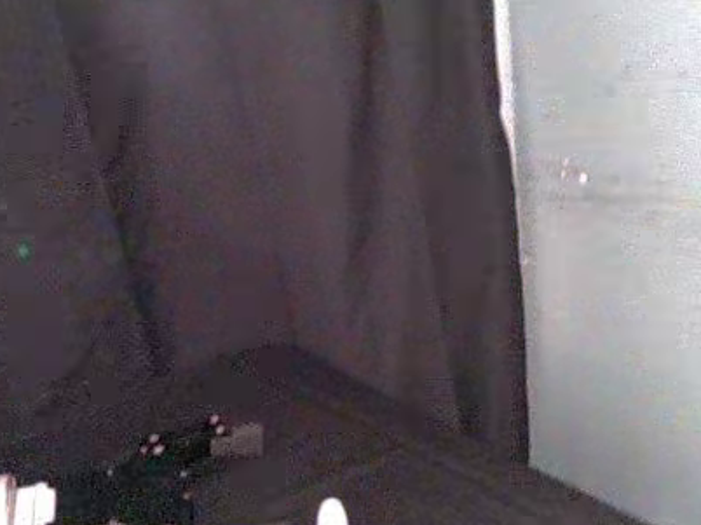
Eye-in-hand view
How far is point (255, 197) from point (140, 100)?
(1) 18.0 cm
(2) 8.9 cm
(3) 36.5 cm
1
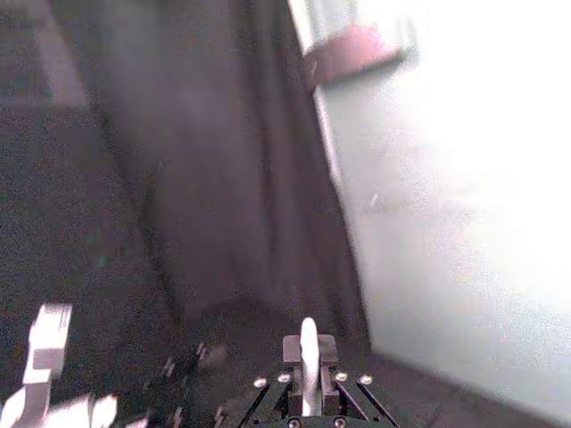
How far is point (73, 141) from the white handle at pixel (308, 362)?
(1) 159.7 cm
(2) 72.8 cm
2
